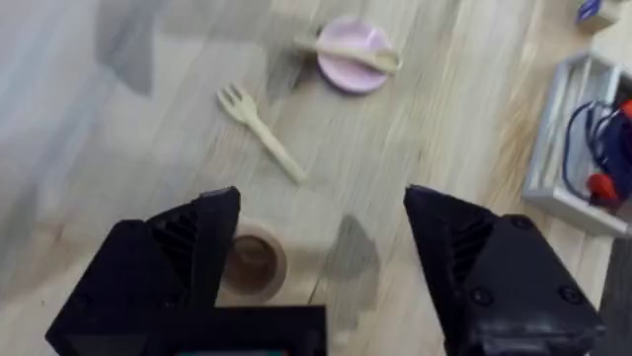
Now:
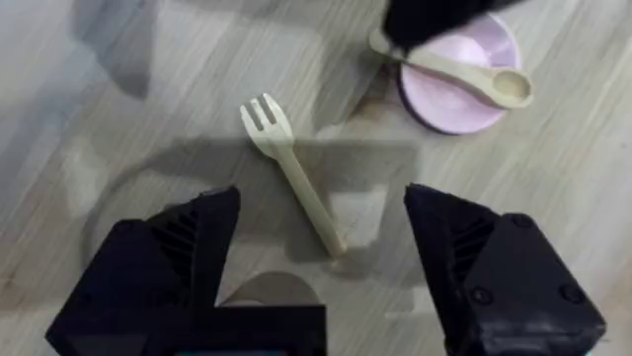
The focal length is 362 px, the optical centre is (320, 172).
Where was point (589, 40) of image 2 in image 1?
[428, 31]
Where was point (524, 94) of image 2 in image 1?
[396, 62]
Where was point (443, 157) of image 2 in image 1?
[357, 111]
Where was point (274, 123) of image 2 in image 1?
[241, 100]
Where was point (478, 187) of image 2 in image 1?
[385, 127]
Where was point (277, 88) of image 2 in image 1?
[240, 80]
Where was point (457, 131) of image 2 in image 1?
[361, 89]
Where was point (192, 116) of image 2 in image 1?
[184, 102]
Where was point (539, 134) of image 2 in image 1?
[415, 89]
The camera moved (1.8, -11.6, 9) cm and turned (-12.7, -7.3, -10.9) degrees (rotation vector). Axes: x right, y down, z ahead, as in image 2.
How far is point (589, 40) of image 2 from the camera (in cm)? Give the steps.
In image 1: (428, 31)
Lens distortion: small
Without the rotation = (428, 31) rotated by (12.7, 7.3, 10.9) degrees = (535, -50)
Disparity in y = -50 - 40 = -90 px
Pixels from centre = -50 - 172 = -222 px
Depth = (focal length × move down - pixels from centre × move ahead) / disparity = (362 × (-11.6) - (-222) × 9) / (-90) = (-4199.2 - (-1998)) / (-90) = -2201.2 / (-90) = 24.5 cm
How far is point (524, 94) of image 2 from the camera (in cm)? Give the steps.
In image 1: (396, 62)
Lens distortion: small
Without the rotation = (396, 62) rotated by (12.7, 7.3, 10.9) degrees = (487, -16)
Disparity in y = -16 - 94 = -110 px
Pixels from centre = -16 - 172 = -188 px
Depth = (focal length × move down - pixels from centre × move ahead) / disparity = (362 × (-11.6) - (-188) × 9) / (-110) = (-4199.2 - (-1692)) / (-110) = -2507.2 / (-110) = 22.8 cm
